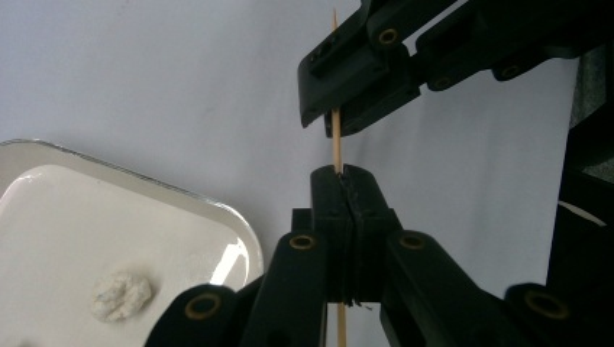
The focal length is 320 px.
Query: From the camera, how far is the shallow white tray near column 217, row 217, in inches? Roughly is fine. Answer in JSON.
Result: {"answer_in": 6}
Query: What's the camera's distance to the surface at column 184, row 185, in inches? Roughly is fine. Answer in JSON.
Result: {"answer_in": 6}
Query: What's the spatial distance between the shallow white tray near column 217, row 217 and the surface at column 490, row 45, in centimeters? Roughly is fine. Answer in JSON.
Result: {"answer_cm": 13}
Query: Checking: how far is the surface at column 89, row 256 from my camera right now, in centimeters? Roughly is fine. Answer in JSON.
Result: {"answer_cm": 15}
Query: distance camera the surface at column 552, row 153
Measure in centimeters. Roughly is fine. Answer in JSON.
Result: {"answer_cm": 17}
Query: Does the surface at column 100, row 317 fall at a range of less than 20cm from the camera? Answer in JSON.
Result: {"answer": true}
